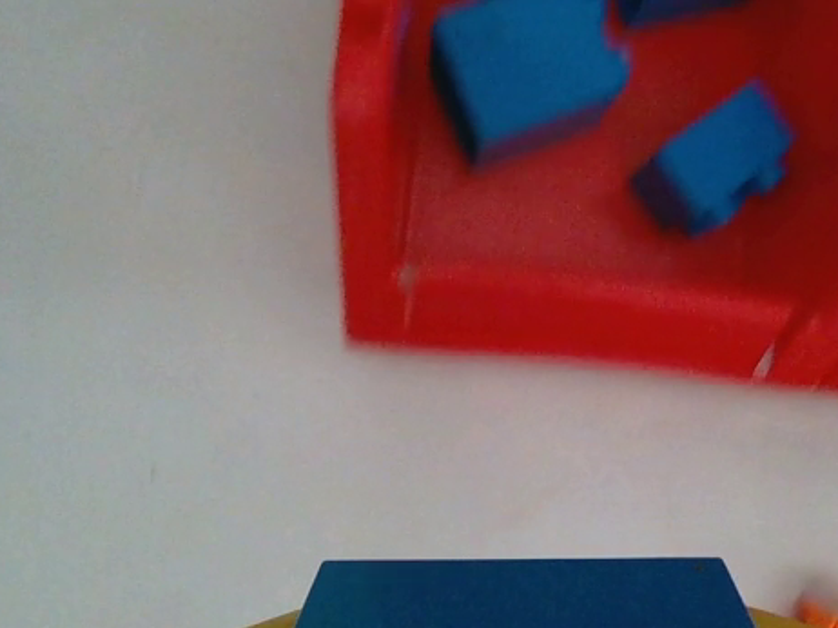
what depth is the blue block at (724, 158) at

Somewhere near 17.4 cm.

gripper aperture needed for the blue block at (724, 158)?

Approximately 2.4 cm.

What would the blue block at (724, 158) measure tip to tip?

Looks like 3.9 cm.

